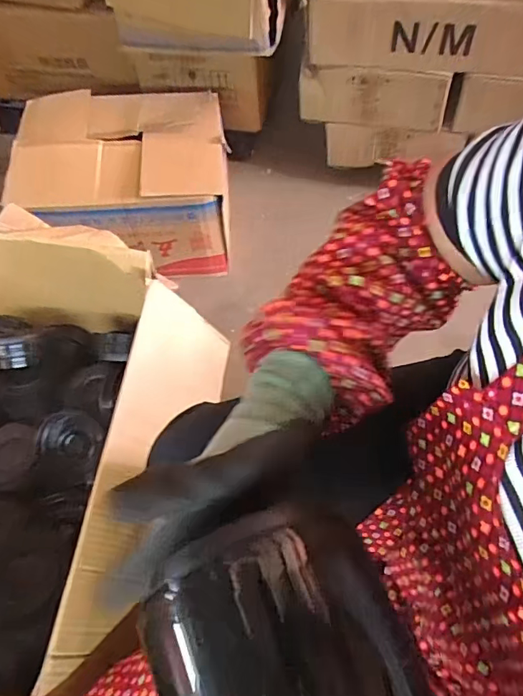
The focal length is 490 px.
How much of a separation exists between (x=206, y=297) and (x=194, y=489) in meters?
1.419

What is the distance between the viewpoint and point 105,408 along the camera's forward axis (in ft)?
2.725

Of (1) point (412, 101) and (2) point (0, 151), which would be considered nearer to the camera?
(1) point (412, 101)

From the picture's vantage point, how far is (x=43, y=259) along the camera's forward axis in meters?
0.854

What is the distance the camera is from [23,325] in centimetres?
100.9

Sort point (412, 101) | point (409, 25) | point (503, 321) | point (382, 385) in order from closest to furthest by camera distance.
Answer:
1. point (503, 321)
2. point (382, 385)
3. point (409, 25)
4. point (412, 101)

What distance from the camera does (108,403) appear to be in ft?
2.743

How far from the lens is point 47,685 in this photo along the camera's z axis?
52.0 cm

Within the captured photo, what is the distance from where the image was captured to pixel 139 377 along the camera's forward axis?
0.733m

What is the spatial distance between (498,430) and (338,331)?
0.108 metres

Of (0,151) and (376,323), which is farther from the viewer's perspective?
(0,151)

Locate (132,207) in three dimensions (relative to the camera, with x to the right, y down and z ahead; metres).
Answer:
(-0.354, -0.387, 1.350)

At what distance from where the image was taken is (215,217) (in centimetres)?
142.0

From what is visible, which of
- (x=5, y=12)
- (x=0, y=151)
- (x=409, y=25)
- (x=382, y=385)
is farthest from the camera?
(x=0, y=151)

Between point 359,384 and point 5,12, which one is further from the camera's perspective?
point 5,12

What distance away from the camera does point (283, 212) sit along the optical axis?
1.760 m

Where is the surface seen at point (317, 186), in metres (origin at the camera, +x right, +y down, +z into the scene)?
(0.215, -0.617, 1.853)

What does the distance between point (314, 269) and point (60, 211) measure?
3.891 feet

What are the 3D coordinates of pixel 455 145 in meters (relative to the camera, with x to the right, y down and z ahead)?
(0.609, -0.635, 1.507)

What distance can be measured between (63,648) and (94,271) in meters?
0.562

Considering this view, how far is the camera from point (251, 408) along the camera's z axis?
29.7 cm

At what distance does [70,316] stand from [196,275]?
661 mm

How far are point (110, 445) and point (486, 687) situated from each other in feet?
1.603
